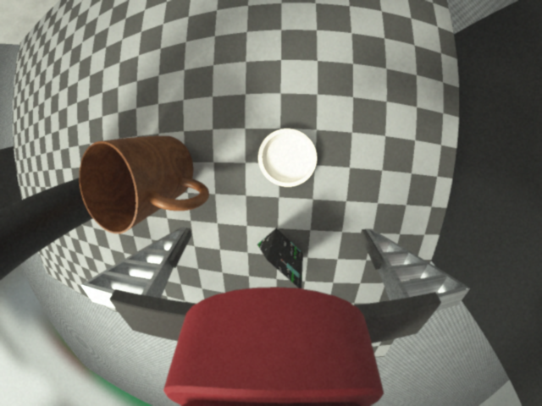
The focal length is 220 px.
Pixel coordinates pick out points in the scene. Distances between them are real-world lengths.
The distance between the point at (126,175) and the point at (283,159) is 18.8 cm.
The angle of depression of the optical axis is 70 deg.
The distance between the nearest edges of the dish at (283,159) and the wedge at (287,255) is 5.3 cm.
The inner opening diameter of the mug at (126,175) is 8.2 cm.
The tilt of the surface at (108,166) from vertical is 1 deg.
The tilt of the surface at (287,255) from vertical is 0 deg.
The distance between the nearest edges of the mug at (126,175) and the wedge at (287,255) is 7.5 cm.
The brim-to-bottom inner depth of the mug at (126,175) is 10.1 cm.
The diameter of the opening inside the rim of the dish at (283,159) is 5.2 cm.
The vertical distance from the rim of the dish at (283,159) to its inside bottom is 0.8 cm.
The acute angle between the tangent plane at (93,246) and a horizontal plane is 0 deg.
